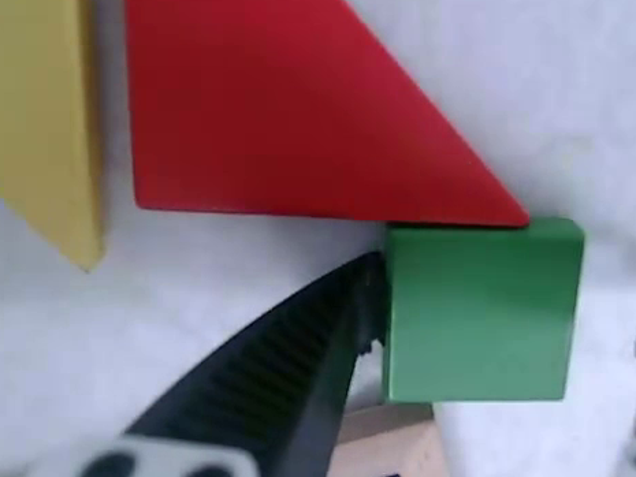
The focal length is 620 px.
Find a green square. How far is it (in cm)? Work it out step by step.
Position in the image: (482, 313)
Edge pixels: (390, 310), (575, 310)
Span in the image = 575 − 390 = 185 px
Physical span ≈ 3.5 cm
Depth = focal length × physical span ÷ span in the image = 620 × 3.5 ÷ 185 = 11.7 cm
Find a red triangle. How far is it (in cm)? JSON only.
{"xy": [248, 81], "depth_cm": 10.6}
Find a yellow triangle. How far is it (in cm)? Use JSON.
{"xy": [30, 40], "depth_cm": 9.9}
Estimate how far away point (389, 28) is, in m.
0.108
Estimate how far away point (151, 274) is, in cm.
11.8
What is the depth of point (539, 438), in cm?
14.0
